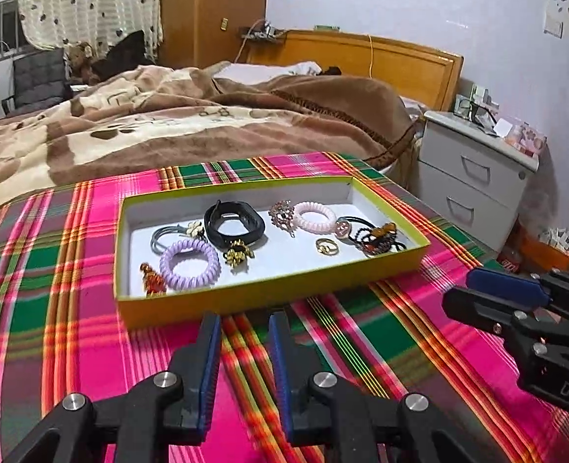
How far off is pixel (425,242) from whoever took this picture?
27.9 cm
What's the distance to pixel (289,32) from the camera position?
164.2 cm
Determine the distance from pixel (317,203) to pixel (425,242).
13.7 cm
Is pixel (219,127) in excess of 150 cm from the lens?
no
